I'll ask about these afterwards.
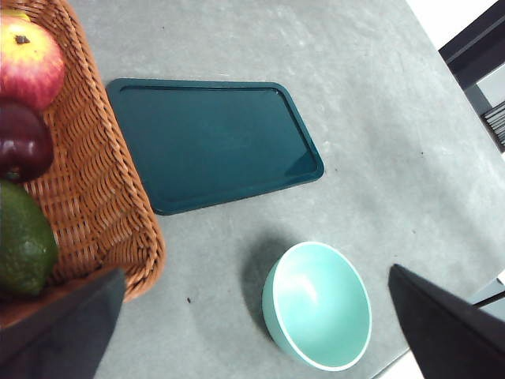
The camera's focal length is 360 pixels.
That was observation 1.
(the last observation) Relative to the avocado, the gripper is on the right.
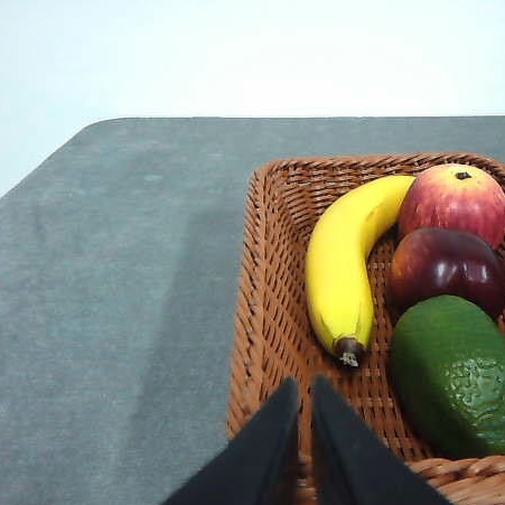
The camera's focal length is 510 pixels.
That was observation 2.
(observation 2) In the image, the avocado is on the right.
